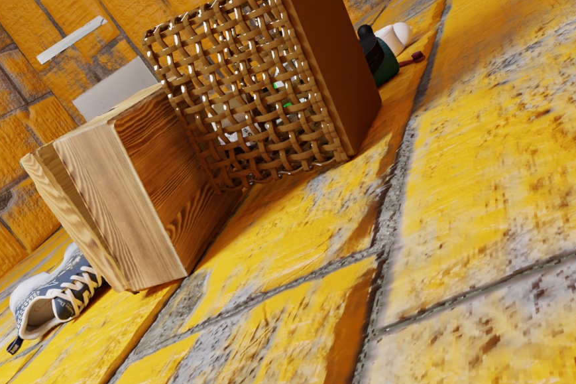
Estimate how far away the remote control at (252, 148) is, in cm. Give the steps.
Edges: (225, 152), (278, 153)
Actual size across the view ≈ 9.3 cm
Size in pixels = sqrt((278 - 225)^2 + (153 - 152)^2) = 53 px
Focal length ≈ 610 px
Depth = focal length * actual size / size in pixels = 610 * 9.3 / 53 = 107.0 cm
